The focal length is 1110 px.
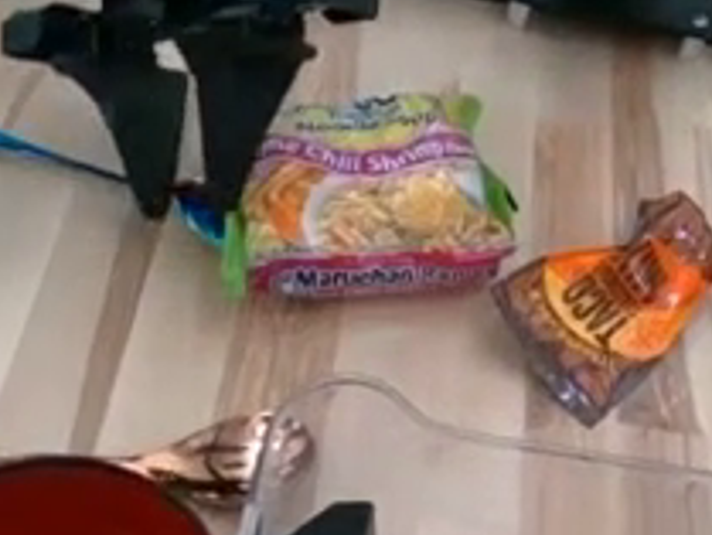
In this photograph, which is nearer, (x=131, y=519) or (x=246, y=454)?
(x=131, y=519)

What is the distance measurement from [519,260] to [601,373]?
0.080 meters

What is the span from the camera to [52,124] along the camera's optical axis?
0.570 m

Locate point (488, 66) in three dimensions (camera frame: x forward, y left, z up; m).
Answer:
(0.644, -0.078, 0.114)

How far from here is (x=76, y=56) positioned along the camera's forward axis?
0.491m

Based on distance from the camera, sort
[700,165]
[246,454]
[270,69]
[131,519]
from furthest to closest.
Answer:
[700,165]
[270,69]
[246,454]
[131,519]

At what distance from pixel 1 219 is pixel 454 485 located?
242mm

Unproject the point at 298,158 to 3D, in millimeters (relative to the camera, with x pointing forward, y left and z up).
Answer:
(521, 25, 49)

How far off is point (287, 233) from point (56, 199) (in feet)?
0.393

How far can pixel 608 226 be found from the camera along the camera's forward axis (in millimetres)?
574

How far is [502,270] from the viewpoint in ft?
1.779

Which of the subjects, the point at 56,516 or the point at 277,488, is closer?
the point at 56,516

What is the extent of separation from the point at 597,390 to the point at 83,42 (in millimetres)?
271

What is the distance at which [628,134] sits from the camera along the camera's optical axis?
0.621 m

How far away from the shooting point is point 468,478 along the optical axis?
0.468m

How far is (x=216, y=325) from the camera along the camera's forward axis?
0.504 m

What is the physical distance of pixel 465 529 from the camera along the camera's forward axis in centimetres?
45.3

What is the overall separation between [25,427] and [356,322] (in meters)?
0.151

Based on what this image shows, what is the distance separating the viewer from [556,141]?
2.004 feet

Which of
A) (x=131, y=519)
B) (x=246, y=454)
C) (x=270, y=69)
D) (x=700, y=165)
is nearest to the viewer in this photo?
(x=131, y=519)

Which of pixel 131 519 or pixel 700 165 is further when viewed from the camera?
pixel 700 165

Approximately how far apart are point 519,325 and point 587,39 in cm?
23.6

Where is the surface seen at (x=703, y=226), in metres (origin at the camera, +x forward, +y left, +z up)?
(0.538, -0.172, 0.020)
